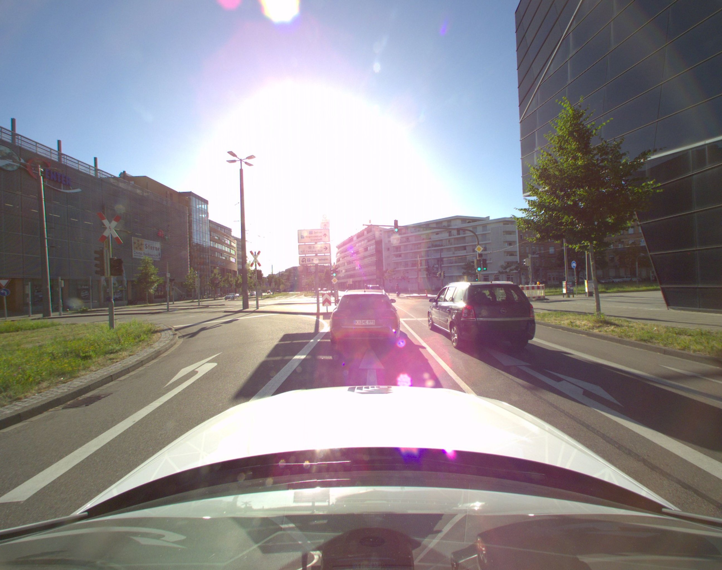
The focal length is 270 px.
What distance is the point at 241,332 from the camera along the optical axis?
9.95 m

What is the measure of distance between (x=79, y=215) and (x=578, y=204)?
6305 cm

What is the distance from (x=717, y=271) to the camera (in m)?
9.19

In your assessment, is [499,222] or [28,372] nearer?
[28,372]

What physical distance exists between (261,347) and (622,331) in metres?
9.74

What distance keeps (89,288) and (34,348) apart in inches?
2036

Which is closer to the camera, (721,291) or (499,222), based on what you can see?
(721,291)

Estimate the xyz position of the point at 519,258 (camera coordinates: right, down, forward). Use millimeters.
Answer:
(41817, -6607, 73593)

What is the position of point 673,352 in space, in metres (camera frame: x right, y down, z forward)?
(6.39, 1.41, 5.62)

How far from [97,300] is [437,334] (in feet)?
199

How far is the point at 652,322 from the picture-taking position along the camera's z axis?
8.24 meters

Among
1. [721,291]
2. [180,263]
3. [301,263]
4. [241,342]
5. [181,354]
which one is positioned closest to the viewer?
[181,354]

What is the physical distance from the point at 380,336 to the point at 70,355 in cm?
753

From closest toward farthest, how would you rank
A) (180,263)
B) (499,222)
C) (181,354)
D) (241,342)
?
(181,354) → (241,342) → (180,263) → (499,222)

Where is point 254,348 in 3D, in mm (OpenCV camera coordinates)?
(-2930, 1682, 7107)

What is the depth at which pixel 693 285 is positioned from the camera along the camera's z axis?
991 centimetres

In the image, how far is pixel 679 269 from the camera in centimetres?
1037

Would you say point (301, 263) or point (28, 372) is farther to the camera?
point (301, 263)

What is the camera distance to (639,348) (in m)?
6.23

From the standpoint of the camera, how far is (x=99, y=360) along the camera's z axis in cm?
611

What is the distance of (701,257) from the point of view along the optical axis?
963 cm

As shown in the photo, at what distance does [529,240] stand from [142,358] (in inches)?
486

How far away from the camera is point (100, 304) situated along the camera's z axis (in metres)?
46.2
